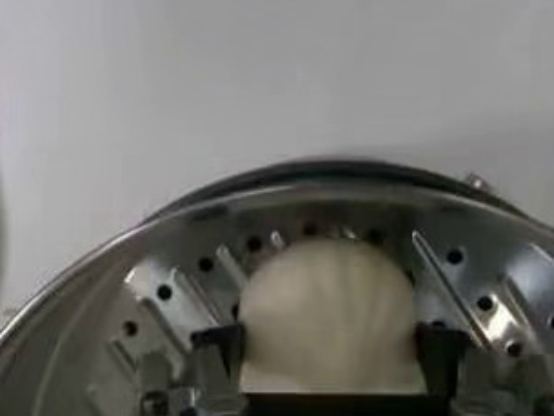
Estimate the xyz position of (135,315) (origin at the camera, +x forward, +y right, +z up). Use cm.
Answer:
(26.9, -6.2, -4.7)

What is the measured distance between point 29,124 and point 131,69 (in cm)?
7.9

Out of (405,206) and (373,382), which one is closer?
(373,382)

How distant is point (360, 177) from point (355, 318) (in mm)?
55

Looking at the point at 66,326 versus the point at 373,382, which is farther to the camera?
the point at 66,326

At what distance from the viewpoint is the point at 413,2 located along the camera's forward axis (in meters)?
0.389

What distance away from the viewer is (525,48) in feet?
1.276

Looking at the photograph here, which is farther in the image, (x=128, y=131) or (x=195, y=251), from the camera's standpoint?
(x=128, y=131)

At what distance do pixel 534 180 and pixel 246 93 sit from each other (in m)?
0.203

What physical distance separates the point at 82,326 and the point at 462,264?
6.55 inches

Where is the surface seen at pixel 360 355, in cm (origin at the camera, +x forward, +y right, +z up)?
(22.2, 3.1, -5.4)

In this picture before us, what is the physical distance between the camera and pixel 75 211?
419mm

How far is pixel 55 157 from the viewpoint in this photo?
16.32 inches

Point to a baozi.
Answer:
[327,315]

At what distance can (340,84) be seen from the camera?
39.8 centimetres

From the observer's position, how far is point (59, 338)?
263 mm

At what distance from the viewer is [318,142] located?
403 mm

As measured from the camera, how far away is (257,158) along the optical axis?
15.97 inches
